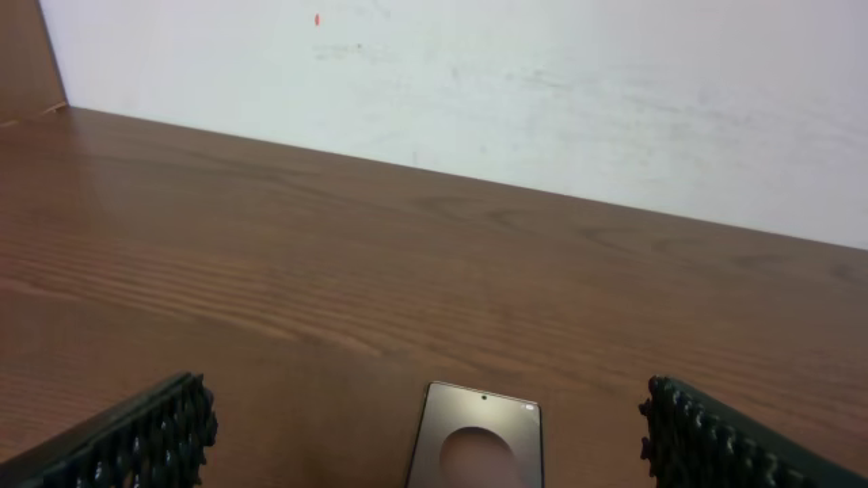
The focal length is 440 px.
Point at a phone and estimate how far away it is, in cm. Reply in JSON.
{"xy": [478, 452], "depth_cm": 26.6}
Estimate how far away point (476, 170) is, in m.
0.61
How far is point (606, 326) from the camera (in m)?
0.39
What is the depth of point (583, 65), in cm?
53.0
